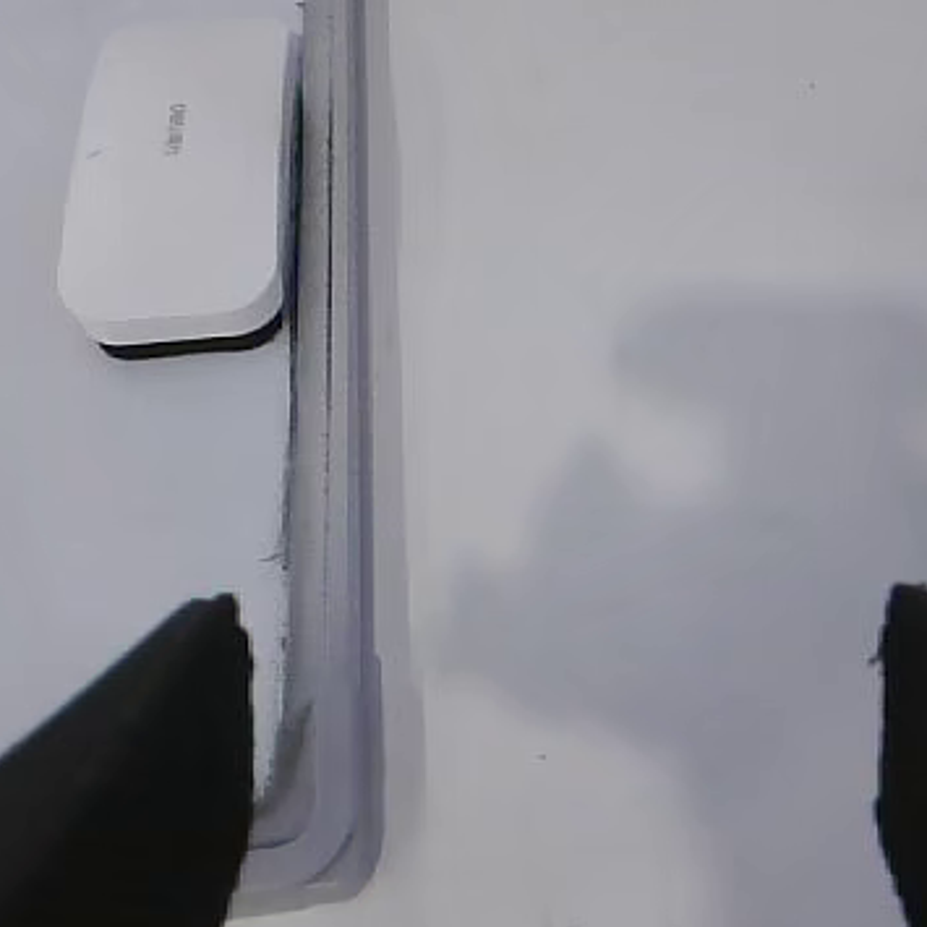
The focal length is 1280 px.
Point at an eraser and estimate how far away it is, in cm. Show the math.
Location: (181, 189)
Opposite edges: (72, 181), (291, 191)
Size in the image = sqrt((291 - 72)^2 + (191 - 181)^2) = 219 px
Physical size: about 6.4 cm
Depth = focal length * physical size / size in the image = 1280 * 6.4 / 219 = 37.4 cm
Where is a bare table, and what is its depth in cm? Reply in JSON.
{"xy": [831, 223], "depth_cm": 42.1}
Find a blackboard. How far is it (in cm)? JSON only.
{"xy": [327, 834], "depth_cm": 28.9}
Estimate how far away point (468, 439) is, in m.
0.374
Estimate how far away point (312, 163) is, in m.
0.424
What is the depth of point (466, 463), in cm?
36.9
